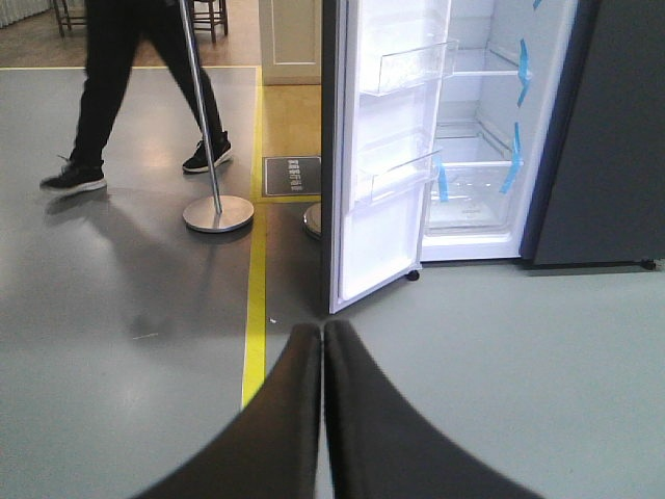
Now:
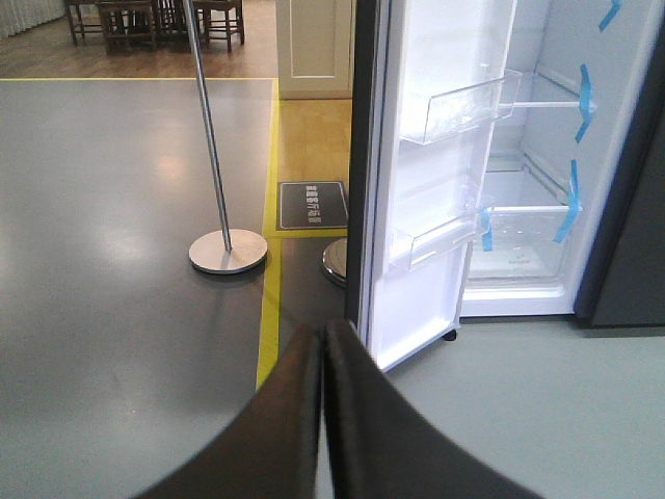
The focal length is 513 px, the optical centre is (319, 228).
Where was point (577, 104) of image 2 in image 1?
[516, 72]
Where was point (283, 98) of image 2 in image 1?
[266, 84]
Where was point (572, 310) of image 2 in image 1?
[518, 254]
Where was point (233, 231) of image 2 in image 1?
[223, 197]
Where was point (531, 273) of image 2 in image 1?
[482, 223]
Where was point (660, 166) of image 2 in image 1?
[582, 123]
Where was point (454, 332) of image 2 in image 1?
[416, 272]
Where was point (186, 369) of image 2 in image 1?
[185, 306]
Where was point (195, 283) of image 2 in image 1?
[190, 239]
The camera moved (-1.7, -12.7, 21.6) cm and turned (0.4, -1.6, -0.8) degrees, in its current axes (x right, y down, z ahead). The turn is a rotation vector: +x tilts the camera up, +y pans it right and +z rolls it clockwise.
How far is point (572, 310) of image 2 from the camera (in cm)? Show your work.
Match in image 1: (518, 254)
Lens distortion: small
With the camera's turn undone = (518, 254) rotated by (-0.4, 1.6, 0.8) degrees = (534, 261)
Shift in y = 261 - 310 = -49 px
Pixels from centre = 261 - 228 = 33 px
Depth = (focal length × move down - pixels from centre × move ahead) / shift = (513 × (-12.7) - 33 × 21.6) / (-49) = (-6515.1 - 712.8) / (-49) = -7227.9 / (-49) = 147.5 cm
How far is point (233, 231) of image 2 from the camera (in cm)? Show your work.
Match in image 1: (223, 197)
Lens distortion: small
With the camera's turn undone = (223, 197) rotated by (-0.4, 1.6, 0.8) degrees = (238, 200)
Shift in y = 200 - 231 = -31 px
Pixels from centre = 200 - 228 = -28 px
Depth = (focal length × move down - pixels from centre × move ahead) / shift = (513 × (-12.7) - (-28) × 21.6) / (-31) = (-6515.1 - (-604.8)) / (-31) = -5910.3 / (-31) = 190.7 cm
